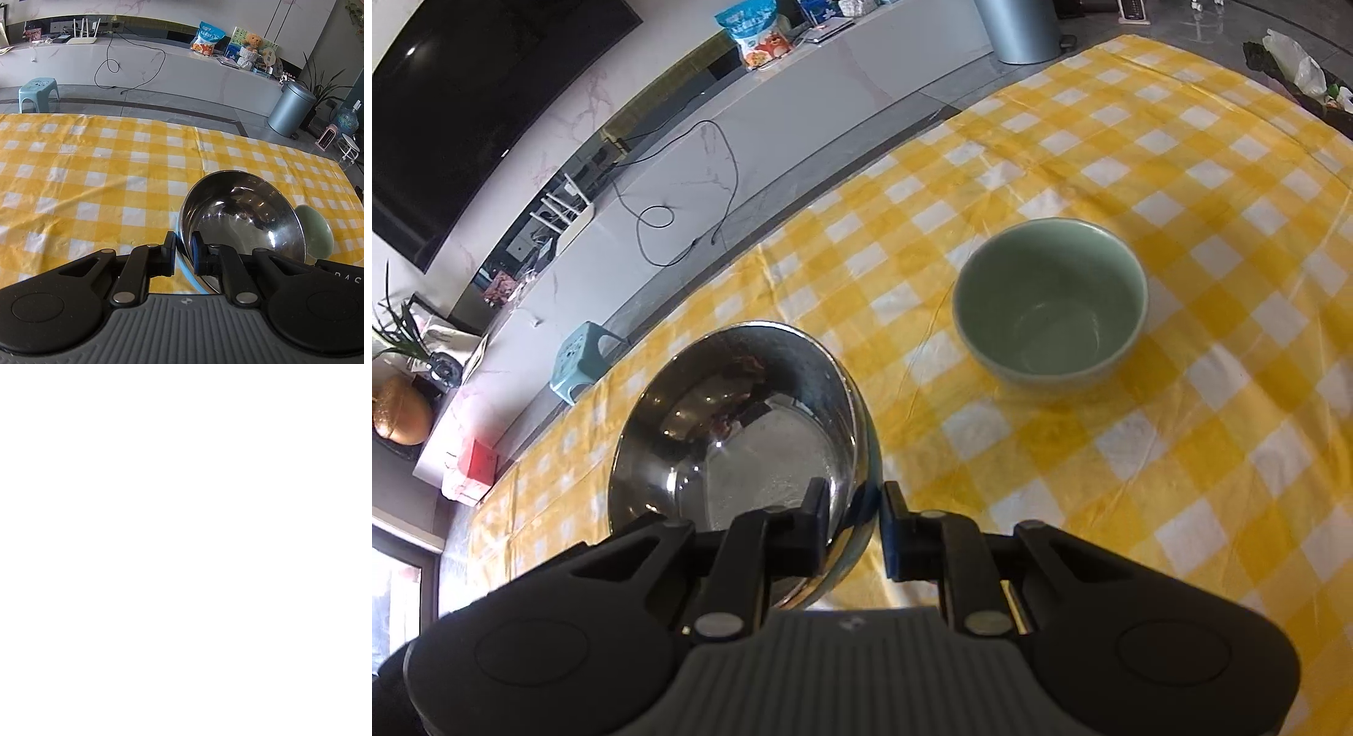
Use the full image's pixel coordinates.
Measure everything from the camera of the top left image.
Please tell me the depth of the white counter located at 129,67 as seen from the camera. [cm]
approx. 113.3 centimeters

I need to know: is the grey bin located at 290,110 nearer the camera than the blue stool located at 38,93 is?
no

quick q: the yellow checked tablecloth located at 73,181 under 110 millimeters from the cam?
no

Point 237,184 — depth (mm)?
approx. 201 millimeters

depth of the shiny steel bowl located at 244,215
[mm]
approx. 201 millimeters

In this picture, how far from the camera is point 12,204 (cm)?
approx. 21.4 centimeters

